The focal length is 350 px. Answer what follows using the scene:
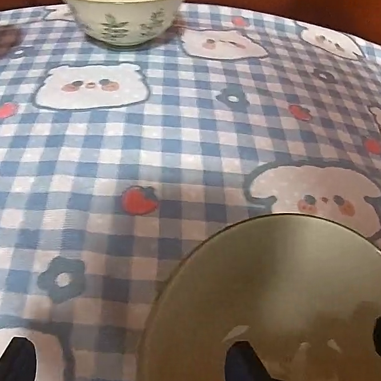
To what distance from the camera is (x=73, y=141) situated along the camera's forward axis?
25.5 cm

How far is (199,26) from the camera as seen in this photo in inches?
16.02

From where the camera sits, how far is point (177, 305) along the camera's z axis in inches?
4.50

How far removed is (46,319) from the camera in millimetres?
169

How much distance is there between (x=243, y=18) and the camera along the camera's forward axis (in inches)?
17.23

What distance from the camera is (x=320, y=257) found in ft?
0.477

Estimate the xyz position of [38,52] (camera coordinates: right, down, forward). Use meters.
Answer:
(-0.156, -0.158, 0.339)

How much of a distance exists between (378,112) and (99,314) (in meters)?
0.356

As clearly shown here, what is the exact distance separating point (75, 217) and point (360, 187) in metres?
0.223

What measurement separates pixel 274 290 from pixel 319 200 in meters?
0.126

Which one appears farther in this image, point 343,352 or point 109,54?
point 109,54

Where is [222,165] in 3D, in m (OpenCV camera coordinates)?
(0.024, -0.019, 0.258)

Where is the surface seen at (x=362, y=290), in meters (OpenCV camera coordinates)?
(0.079, 0.040, 0.141)

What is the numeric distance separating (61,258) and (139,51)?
9.69 inches

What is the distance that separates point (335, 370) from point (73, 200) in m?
0.183

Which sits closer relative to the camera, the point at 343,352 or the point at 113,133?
the point at 343,352

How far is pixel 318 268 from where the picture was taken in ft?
0.481

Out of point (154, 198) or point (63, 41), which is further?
point (63, 41)

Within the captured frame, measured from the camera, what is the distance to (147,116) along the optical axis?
0.282m

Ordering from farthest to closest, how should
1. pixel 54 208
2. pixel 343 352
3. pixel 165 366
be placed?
pixel 54 208, pixel 343 352, pixel 165 366

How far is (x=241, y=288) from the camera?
14.0cm

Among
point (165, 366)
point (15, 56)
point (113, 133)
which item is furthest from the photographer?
point (15, 56)

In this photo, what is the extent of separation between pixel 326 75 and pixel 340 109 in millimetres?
68
